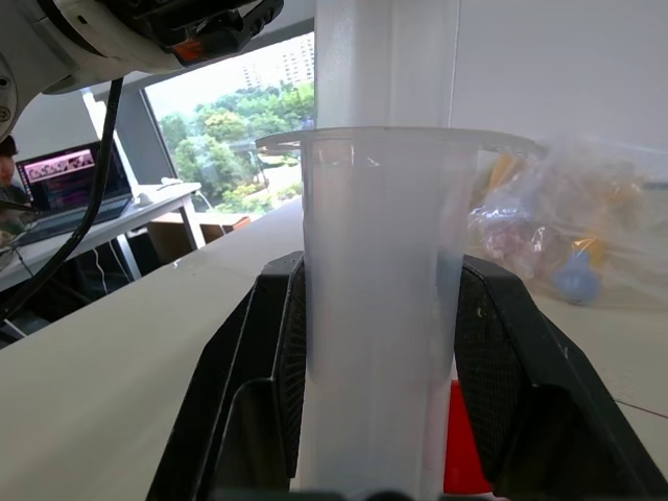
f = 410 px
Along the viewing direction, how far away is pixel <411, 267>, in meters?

Pixel <411, 267> sits about 0.08 meters away.

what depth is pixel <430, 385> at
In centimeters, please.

Roughly 9 centimeters from the viewpoint.

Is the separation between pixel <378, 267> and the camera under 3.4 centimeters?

no

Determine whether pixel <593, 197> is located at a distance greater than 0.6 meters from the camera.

no

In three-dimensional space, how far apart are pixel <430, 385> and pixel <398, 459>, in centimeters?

Somewhere around 2 centimeters.

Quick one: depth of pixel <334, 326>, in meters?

I'd estimate 0.08 meters.

